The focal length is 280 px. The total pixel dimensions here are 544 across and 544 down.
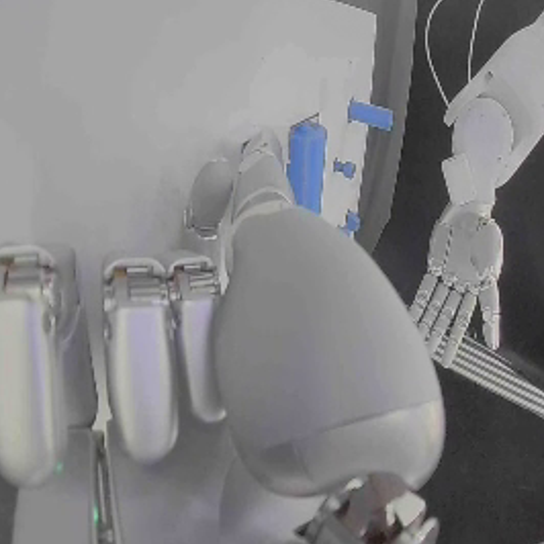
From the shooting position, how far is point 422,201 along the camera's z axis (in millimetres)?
811

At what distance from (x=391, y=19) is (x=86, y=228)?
1.607 feet

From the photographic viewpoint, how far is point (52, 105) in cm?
6.5

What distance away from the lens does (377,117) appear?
0.235 m

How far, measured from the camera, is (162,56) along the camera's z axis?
0.092 m

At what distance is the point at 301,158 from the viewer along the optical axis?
0.522 feet

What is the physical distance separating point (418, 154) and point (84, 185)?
0.880m

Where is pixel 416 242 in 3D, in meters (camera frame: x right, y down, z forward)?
(0.504, -0.070, 0.892)

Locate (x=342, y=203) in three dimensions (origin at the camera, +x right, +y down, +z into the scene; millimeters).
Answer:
(86, -65, 323)

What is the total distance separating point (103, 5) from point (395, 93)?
56.7cm

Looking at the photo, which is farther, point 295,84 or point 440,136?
point 440,136

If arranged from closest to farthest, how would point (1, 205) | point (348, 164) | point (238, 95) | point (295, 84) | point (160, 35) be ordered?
point (1, 205) → point (160, 35) → point (238, 95) → point (295, 84) → point (348, 164)

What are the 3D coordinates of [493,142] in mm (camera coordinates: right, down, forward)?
(281, -116, 265)

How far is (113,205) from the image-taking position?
0.097 m

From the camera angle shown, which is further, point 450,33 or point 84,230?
point 450,33

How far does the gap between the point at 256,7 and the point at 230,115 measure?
0.055 m

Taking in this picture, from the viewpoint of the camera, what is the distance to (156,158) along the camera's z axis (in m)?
0.107

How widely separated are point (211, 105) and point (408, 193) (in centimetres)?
85.7

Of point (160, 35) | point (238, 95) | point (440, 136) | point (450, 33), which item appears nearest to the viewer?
point (160, 35)

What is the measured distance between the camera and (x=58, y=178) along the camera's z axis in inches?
2.95

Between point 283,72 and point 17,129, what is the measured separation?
15.2 centimetres

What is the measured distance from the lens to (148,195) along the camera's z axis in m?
0.109
